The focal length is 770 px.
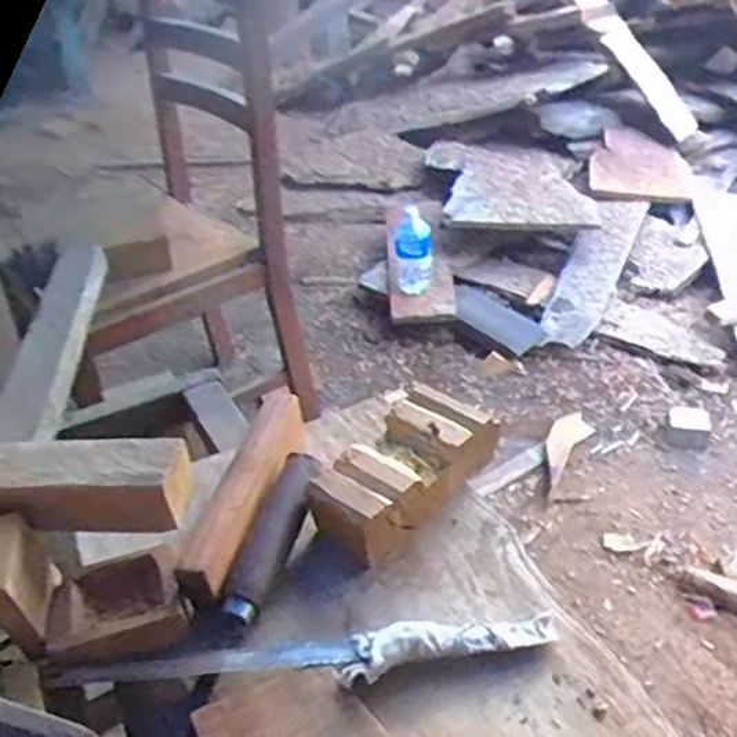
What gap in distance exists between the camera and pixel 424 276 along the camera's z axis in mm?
2014

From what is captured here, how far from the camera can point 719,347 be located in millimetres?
1855

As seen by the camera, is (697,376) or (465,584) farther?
(697,376)

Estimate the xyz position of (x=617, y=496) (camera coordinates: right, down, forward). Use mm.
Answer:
(484, 248, 1494)

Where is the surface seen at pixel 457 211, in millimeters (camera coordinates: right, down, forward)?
(253, -446, 2187)

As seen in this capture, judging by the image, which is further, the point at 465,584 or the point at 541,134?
the point at 541,134

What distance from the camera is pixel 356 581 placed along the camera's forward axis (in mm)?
530

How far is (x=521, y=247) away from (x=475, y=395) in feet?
2.27

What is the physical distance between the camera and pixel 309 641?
481 mm

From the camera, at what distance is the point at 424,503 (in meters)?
0.57

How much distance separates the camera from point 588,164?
2.42 metres

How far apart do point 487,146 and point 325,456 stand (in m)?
2.12

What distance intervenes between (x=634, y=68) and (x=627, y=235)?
0.75 m

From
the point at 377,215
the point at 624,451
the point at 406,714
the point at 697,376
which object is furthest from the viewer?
the point at 377,215

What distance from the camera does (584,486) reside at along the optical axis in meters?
1.51

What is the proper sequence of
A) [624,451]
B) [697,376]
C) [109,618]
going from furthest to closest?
1. [697,376]
2. [624,451]
3. [109,618]

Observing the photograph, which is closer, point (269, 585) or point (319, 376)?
point (269, 585)

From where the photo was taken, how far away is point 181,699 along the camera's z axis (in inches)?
17.80

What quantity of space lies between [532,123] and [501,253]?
0.56 m

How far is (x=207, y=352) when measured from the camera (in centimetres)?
207.7

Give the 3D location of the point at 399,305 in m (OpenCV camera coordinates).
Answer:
(0.079, -0.160, 1.963)

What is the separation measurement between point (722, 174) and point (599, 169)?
45.9cm

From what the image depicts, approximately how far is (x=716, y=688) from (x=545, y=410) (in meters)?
0.69
